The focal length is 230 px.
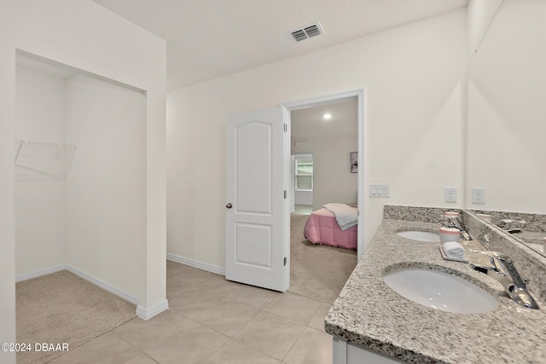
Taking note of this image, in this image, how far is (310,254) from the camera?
375cm

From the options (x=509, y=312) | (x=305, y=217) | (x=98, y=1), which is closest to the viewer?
(x=509, y=312)

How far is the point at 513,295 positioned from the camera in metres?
0.68

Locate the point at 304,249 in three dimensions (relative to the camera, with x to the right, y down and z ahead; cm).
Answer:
(55, 118, 403)

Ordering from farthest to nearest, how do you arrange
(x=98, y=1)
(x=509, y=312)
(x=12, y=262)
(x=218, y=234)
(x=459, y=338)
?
(x=218, y=234) > (x=98, y=1) > (x=12, y=262) > (x=509, y=312) > (x=459, y=338)

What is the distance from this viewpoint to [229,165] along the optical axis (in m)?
2.76

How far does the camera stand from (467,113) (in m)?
1.70

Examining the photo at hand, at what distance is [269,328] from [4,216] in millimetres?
1868

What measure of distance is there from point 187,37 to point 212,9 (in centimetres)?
51

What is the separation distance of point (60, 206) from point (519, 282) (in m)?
4.35

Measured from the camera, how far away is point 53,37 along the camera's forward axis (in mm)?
1491

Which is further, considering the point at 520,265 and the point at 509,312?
the point at 520,265

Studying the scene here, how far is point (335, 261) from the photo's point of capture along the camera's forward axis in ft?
11.2

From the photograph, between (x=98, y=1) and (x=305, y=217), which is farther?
(x=305, y=217)

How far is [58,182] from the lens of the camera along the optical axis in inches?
121

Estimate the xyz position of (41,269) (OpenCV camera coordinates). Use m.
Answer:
(-2.92, 1.11, 2.90)

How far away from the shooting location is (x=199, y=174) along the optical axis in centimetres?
319

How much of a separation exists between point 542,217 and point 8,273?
2.52m

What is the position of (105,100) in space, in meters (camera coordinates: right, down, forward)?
(-1.82, -0.89, 2.50)

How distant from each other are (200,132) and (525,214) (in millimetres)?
3097

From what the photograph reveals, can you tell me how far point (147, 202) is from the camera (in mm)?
2043

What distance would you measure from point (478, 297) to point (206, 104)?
3.15m
